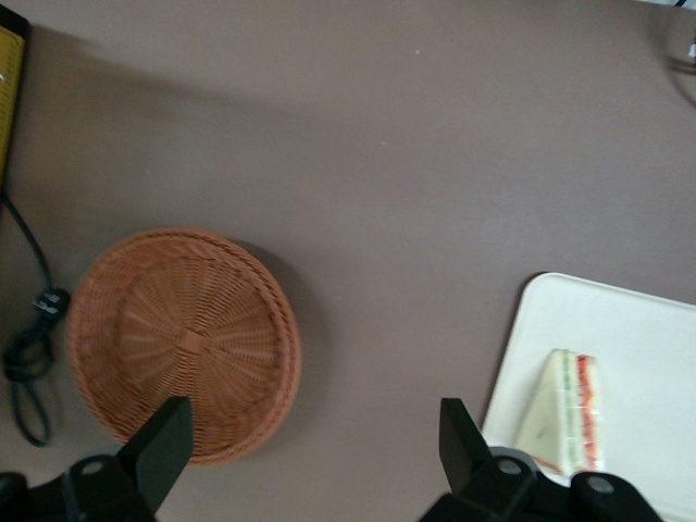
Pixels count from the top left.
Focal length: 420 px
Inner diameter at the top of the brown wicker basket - 0.270 m
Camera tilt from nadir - 7 degrees
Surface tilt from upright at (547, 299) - 89 degrees
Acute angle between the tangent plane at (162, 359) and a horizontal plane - 2 degrees
